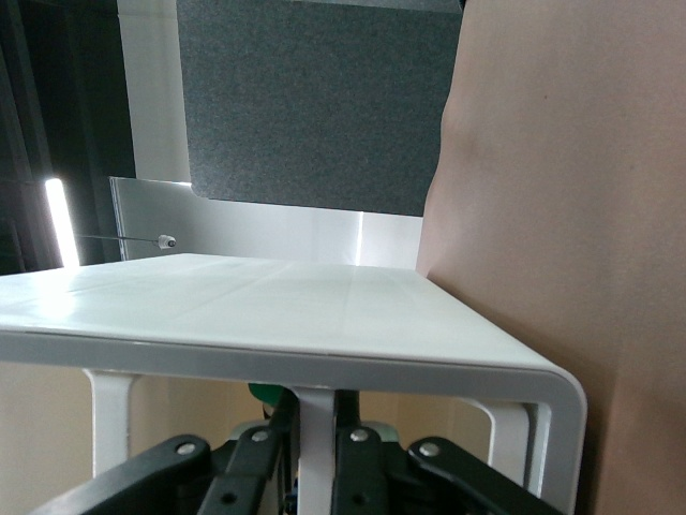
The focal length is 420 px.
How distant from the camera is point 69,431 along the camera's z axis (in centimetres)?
19.8

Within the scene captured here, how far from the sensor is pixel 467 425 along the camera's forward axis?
176 mm

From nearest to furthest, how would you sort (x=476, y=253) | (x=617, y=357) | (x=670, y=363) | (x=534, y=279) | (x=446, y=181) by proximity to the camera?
(x=670, y=363) → (x=617, y=357) → (x=534, y=279) → (x=476, y=253) → (x=446, y=181)

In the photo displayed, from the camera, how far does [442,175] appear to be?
0.454 m

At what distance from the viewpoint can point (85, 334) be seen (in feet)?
0.444

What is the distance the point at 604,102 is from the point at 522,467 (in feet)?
0.430

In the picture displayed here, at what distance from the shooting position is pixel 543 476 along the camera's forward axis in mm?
134

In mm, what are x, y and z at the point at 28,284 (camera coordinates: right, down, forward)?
(-163, 12, 211)

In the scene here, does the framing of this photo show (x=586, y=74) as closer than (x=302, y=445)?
No

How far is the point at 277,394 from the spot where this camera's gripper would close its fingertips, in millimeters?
20

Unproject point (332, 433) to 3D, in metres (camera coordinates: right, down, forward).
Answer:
(-0.004, 0.057, 0.136)

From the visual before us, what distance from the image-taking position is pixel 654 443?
109 millimetres

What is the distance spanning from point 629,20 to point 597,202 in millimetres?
60

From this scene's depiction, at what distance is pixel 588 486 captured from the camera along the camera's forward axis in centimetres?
13.6

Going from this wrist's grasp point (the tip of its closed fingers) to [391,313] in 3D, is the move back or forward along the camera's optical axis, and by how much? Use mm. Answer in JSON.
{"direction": "forward", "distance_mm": 36}

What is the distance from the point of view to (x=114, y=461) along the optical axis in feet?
0.444

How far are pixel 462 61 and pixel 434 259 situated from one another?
0.656 feet

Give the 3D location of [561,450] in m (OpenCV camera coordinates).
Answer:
(0.070, 0.061, 0.133)

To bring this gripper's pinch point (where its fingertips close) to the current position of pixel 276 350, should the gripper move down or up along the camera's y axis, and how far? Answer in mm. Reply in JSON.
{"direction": "up", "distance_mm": 34}

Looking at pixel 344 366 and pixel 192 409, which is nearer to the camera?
pixel 344 366

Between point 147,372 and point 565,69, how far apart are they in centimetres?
20.6

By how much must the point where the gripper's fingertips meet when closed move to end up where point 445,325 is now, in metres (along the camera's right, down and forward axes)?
(0.054, -0.034, 0.019)

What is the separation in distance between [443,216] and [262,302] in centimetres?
26.5

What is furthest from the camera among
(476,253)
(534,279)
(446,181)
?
(446,181)

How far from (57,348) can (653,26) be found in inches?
8.38

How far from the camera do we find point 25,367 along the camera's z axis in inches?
6.66

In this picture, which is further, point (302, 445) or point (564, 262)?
point (564, 262)
